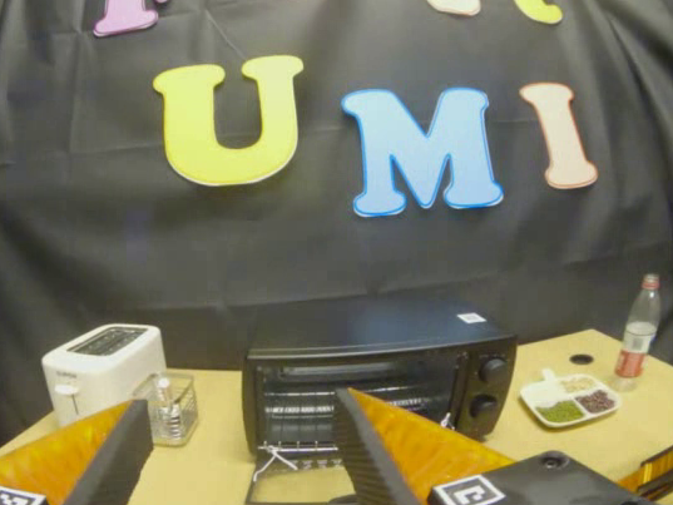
[request] Which of the point at x=409, y=390 and the point at x=157, y=191 is at the front, depth-wise?
[reply] point at x=409, y=390
[request] Which of the point at x=347, y=154 and the point at x=103, y=434 is at the front, depth-wise?
[reply] point at x=103, y=434
[request] Which of the point at x=250, y=499 and the point at x=306, y=97 is at the front, depth-wise?
[reply] point at x=250, y=499
[request] How far is the point at x=414, y=49 from me, looking through this camera, in centimetres? No need to be exact. Just the number.
[reply] 90
[request] Quick check: how far is the point at x=250, y=499 from the point at x=414, y=49, in centimetres? No need to be exact. Just the number.
[reply] 110
[request] Now find how far the point at x=409, y=390 is from the point at x=157, y=191. I need it in centimetres. No need to be exact. Just the number.
[reply] 69
[request] How far do you reckon the point at x=306, y=97 is from the point at x=347, y=154, in centimetres? No need to be exact. Just the number.
[reply] 18
